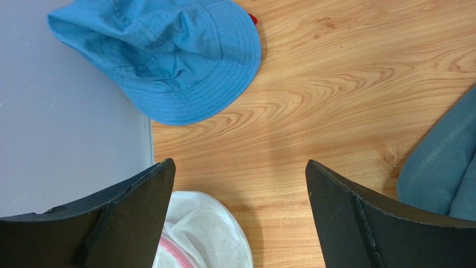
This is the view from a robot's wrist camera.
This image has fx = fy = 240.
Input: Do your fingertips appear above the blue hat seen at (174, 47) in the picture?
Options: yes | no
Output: no
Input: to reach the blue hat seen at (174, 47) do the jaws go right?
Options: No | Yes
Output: No
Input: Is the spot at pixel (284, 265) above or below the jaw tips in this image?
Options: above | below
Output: below
